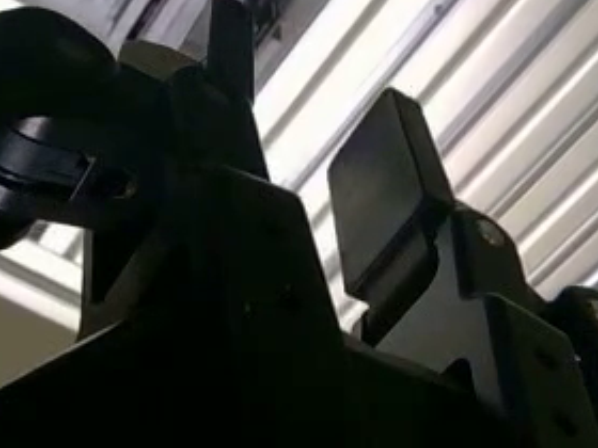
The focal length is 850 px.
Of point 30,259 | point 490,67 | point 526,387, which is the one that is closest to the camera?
point 526,387

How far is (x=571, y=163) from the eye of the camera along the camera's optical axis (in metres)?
0.351

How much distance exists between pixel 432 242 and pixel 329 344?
1.87 inches

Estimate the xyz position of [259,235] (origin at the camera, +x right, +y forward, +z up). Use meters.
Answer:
(-0.004, 0.088, -0.001)

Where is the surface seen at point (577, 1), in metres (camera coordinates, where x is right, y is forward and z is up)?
(0.104, 0.309, 0.083)

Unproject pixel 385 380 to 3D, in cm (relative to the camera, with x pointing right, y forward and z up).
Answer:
(0.9, 8.7, -1.5)

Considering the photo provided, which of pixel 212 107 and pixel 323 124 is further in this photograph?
pixel 323 124

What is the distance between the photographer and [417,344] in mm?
113

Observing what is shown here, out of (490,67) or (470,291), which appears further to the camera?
(490,67)

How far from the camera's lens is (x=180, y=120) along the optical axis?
10.6 centimetres

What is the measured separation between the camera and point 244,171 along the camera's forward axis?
0.104m

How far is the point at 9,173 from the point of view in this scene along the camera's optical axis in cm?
9.4

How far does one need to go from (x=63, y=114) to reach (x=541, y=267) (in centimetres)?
32.1

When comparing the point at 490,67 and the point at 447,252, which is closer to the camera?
the point at 447,252

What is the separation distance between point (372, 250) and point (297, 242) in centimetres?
4.4

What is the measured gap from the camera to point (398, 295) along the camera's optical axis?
12.4cm

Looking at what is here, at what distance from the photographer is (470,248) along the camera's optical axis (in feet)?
0.379

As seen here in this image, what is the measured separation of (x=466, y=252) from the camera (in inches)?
4.50

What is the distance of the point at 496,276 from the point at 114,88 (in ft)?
0.181

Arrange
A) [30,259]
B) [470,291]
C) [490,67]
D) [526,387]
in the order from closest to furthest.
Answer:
[526,387] < [470,291] < [490,67] < [30,259]

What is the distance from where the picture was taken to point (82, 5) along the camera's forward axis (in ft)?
0.959

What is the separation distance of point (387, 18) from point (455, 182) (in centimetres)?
8.0
